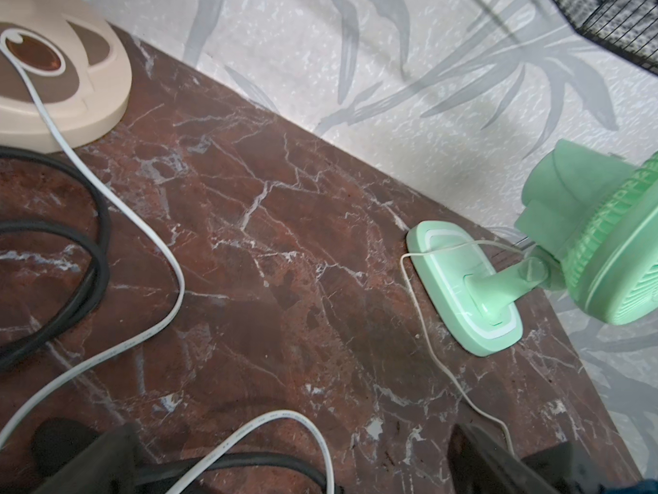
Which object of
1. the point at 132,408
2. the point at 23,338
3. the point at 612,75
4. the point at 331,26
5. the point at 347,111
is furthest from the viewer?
the point at 612,75

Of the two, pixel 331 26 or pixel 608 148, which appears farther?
pixel 608 148

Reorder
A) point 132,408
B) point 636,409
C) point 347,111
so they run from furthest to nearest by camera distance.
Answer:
point 636,409 > point 347,111 > point 132,408

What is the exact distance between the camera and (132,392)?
0.181m

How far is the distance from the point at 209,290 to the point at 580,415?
597 mm

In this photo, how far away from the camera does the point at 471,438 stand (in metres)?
0.088

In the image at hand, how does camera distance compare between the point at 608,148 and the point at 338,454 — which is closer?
the point at 338,454

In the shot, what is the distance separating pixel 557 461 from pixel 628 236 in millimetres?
245

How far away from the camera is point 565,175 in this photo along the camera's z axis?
0.401 m

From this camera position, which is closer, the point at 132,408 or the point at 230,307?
the point at 132,408

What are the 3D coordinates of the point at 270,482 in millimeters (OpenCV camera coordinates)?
(-39, 143, 206)

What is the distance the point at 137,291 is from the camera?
213 mm

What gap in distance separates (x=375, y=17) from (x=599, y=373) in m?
0.732

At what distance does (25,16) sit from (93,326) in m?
0.238

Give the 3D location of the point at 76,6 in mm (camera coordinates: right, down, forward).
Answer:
(-235, -209, 286)

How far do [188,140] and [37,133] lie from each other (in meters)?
0.130

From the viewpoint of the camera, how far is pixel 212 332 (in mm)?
233

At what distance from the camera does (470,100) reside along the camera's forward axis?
537mm

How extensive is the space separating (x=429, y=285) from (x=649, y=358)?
1.654 feet

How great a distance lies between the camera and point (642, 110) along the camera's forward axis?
0.611 metres

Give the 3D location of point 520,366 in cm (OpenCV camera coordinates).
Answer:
(27.3, 16.3, 50.4)

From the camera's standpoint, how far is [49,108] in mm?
214

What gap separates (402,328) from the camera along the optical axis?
0.378 meters
